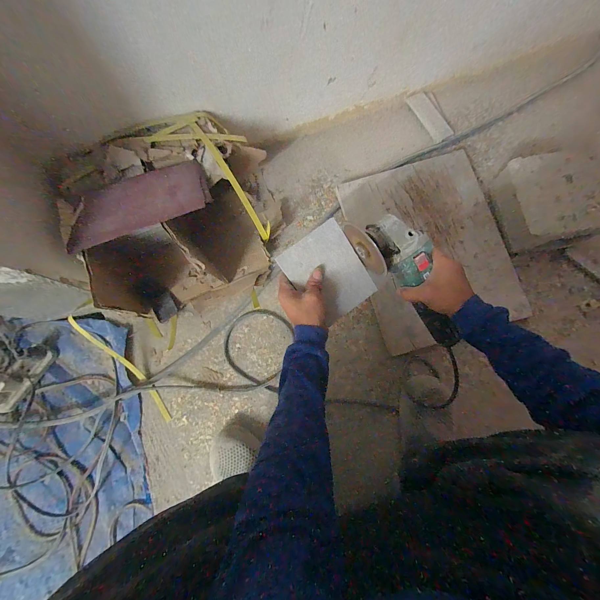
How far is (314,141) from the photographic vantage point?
27.11 inches

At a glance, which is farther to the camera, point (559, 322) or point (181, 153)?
point (559, 322)

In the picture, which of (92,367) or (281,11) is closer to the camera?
(281,11)

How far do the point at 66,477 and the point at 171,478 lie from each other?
26.3cm

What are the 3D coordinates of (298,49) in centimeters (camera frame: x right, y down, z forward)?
(-0.3, -47.6, 49.9)

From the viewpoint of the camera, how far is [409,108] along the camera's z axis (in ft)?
2.303

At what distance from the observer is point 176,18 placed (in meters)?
0.440

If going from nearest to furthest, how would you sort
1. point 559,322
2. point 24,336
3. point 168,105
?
point 168,105
point 559,322
point 24,336

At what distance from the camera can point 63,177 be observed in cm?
46.8

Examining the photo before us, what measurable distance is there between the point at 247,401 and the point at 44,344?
0.523 m

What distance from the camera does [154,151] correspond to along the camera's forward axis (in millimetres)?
518

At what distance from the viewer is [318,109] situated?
64.7cm

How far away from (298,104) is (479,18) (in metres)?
0.479

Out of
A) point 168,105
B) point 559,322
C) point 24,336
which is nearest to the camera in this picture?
point 168,105

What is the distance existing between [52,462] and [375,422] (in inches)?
28.72

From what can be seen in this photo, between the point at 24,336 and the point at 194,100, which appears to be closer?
the point at 194,100

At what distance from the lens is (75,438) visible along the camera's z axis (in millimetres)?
614

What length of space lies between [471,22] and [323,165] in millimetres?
471

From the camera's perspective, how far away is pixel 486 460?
374 millimetres

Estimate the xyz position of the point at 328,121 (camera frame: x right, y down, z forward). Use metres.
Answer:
(0.074, -0.464, 0.682)

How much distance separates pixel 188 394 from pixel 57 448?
0.346m

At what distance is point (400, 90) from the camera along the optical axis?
0.691 metres

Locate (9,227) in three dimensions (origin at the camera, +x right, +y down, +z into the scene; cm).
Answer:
(-44.2, -11.0, 39.9)
